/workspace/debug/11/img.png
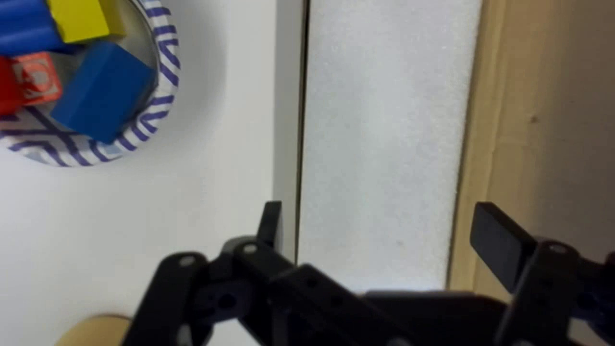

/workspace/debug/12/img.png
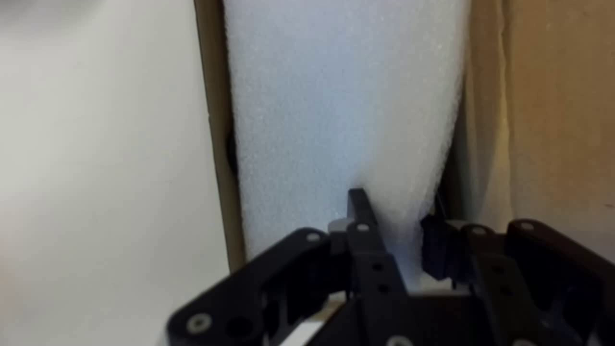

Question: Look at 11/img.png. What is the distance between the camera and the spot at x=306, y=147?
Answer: 291 mm.

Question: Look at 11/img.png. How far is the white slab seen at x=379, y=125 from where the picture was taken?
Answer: 291 mm.

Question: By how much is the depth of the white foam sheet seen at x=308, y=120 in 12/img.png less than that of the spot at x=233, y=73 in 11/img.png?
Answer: 75 mm.

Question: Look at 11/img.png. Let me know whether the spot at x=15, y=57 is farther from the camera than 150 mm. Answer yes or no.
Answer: Yes.

